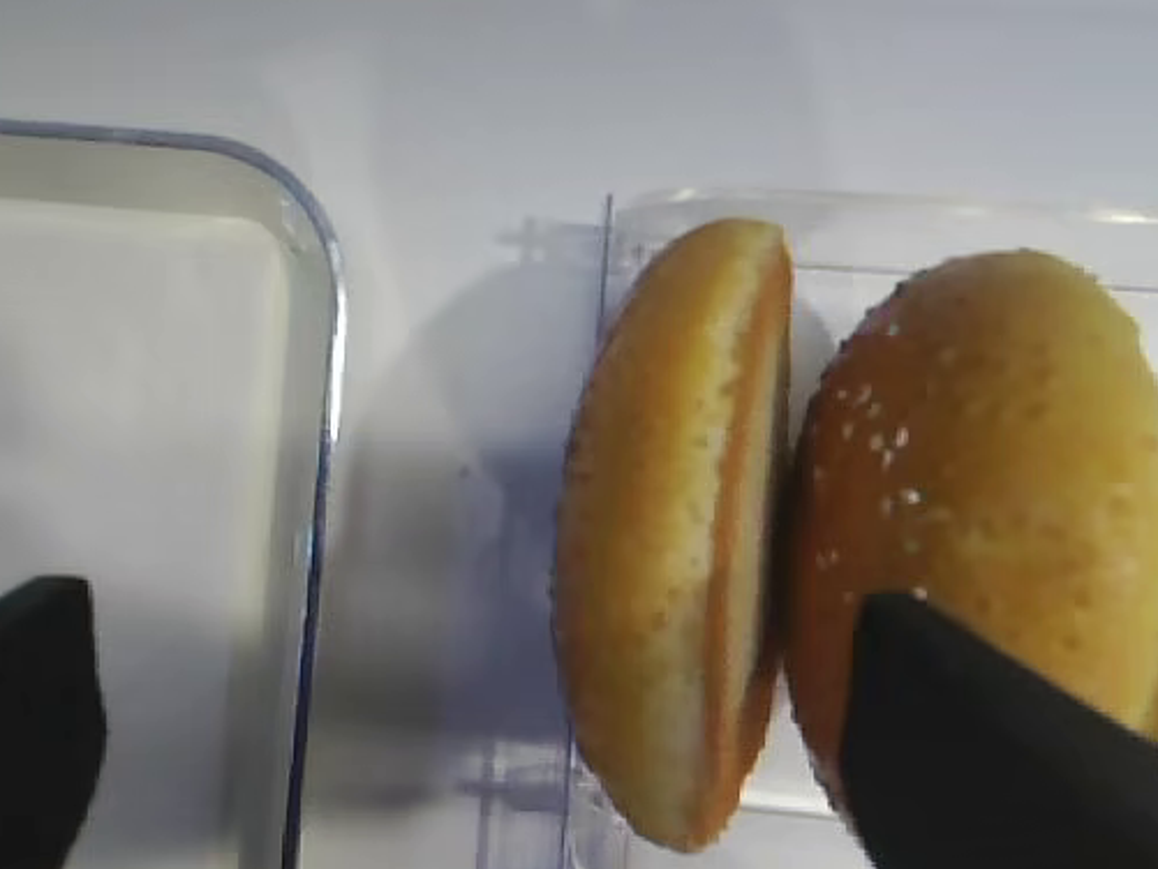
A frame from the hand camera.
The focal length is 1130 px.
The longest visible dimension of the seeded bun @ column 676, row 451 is 0.084 m.
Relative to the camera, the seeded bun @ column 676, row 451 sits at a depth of 0.139 m.
